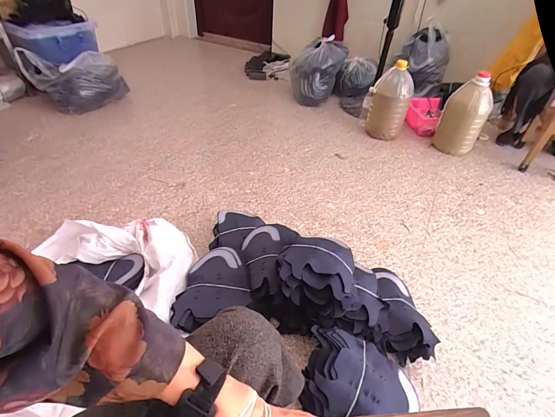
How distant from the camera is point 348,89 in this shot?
76.00 inches

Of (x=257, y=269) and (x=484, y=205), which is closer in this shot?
(x=257, y=269)

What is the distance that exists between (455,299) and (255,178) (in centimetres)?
86.4

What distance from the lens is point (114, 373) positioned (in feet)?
0.918

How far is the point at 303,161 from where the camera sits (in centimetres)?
146.8

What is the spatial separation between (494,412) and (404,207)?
72.7 centimetres

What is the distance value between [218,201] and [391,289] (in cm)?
70.6

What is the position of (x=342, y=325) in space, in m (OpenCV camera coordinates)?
(0.168, 0.301, 0.811)

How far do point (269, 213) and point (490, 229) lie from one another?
86.6 cm

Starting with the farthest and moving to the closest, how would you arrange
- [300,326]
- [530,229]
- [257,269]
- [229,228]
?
[530,229] > [229,228] > [257,269] > [300,326]

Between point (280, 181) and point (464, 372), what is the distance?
0.909 metres

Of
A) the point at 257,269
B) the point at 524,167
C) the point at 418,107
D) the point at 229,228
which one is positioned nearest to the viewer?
the point at 257,269

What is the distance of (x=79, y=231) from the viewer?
977 millimetres

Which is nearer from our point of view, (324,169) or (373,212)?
(373,212)

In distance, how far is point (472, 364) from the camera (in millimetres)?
860

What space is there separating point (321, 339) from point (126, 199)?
966 mm

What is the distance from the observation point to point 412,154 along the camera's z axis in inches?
61.86

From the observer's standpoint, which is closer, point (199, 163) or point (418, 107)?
point (199, 163)

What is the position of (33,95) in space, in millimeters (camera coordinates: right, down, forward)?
(-1562, -726, 2028)

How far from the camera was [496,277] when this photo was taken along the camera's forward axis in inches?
42.43

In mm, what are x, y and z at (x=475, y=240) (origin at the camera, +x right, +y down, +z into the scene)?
(749, 122, 1195)

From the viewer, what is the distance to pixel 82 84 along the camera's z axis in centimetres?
173.6

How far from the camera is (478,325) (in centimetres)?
94.7
